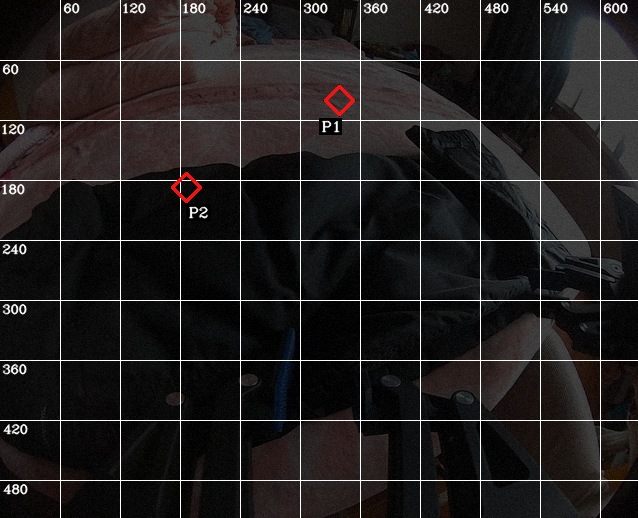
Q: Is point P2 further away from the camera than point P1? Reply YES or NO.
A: NO
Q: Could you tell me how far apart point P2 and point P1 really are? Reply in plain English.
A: Just about 37.1cm.
